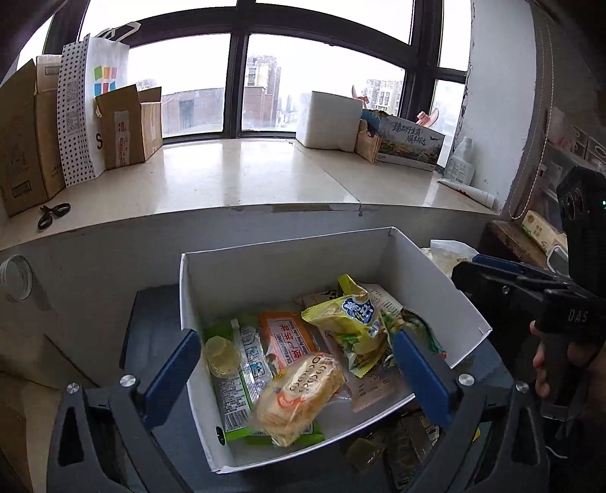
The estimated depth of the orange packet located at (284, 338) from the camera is 26 cm.
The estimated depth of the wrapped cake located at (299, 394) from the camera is 18 cm.
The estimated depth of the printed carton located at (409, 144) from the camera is 62 cm.
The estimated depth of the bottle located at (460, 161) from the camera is 57 cm.
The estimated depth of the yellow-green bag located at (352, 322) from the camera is 23 cm.
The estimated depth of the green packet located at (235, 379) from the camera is 22 cm.
